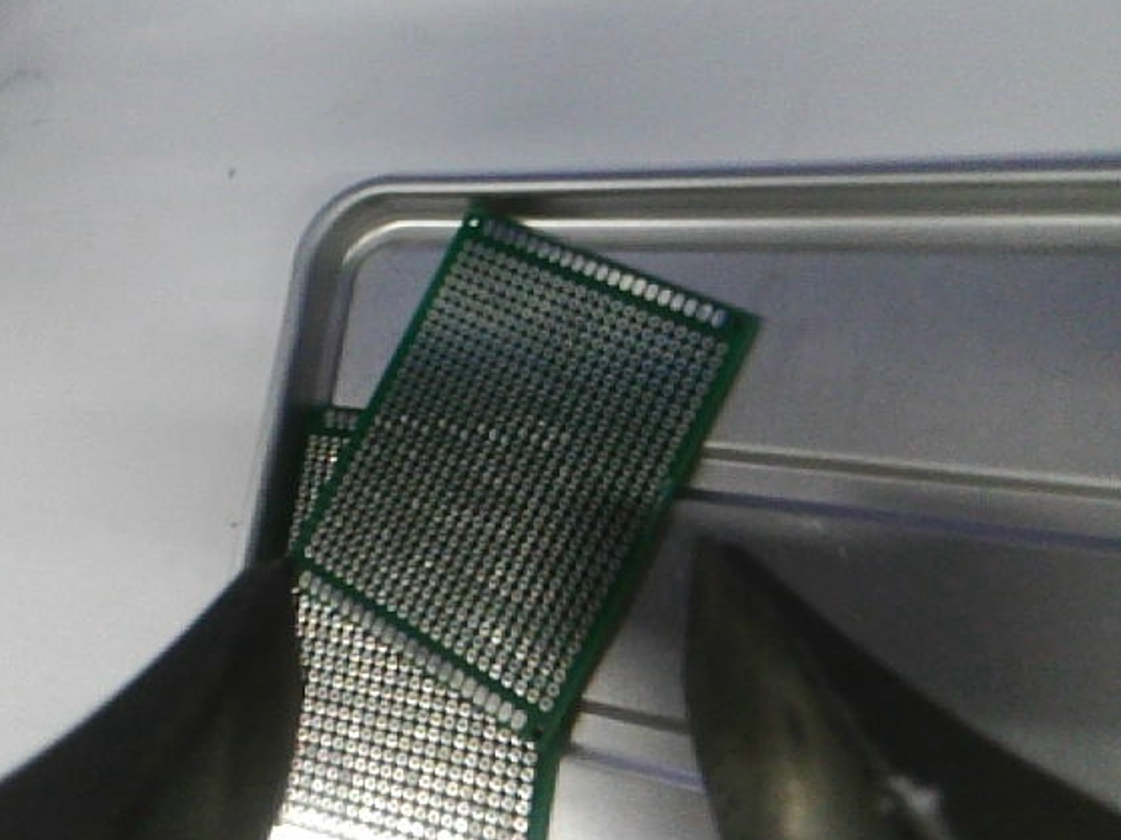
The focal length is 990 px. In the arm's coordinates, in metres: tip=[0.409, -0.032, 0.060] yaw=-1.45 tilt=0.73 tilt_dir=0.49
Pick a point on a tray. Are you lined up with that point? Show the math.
Tray: at (1041, 201)
Spot straight below the gripper: (603, 641)
Error right in the picture ≈ 0.077 m
Error up in the picture ≈ 0.066 m
Picture right, in the arm's axes = (cos(yaw), sin(yaw)) = (cos(-1.45), sin(-1.45)) = (0.121, -0.993)
Picture up, in the arm's axes = (-sin(yaw), cos(yaw)) = (0.993, 0.121)
Move = error right × picture right + error up × picture up = 0.077 × (0.121, -0.993) + 0.066 × (0.993, 0.121) = (0.075, -0.068) m
New position = tip + move = (0.409, -0.032) + (0.075, -0.068) = (0.484, -0.100) m
Distance to move = √(0.075² + (-0.068)²) = 0.101 m
Lined up (within 0.02 m)? 0.101 ≥ 0.02, so no
